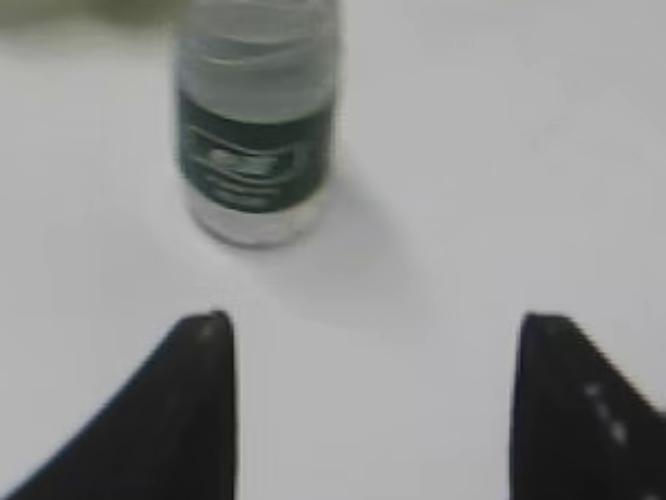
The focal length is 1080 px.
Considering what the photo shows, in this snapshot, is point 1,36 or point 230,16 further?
point 1,36

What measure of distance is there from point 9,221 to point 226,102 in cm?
11.9

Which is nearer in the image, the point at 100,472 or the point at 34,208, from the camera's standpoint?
the point at 100,472

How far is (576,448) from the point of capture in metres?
0.094

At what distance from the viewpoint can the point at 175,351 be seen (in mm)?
108

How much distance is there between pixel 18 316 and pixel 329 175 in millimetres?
132

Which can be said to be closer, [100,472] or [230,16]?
[100,472]

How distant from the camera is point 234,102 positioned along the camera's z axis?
35.2 cm

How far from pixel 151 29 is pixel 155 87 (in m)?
0.036

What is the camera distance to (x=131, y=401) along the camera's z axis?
99mm

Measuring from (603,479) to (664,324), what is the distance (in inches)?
13.71

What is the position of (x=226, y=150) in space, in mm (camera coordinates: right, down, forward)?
(-37, -34, 371)

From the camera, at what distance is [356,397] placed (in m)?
0.392

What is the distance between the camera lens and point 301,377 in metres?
0.394

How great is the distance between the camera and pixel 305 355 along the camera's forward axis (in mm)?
400

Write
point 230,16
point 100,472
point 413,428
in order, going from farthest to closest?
point 413,428
point 230,16
point 100,472

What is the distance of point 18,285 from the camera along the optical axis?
408 mm

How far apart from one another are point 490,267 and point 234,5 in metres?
0.158

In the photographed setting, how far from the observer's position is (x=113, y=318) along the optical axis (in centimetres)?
40.2

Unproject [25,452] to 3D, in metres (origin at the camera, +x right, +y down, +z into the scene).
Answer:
(-0.101, 0.065, 0.372)

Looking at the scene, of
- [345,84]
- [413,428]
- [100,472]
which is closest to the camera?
[100,472]

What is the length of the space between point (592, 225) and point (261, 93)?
16.4 cm

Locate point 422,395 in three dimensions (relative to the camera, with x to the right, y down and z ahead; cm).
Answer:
(3.2, 5.1, 39.4)
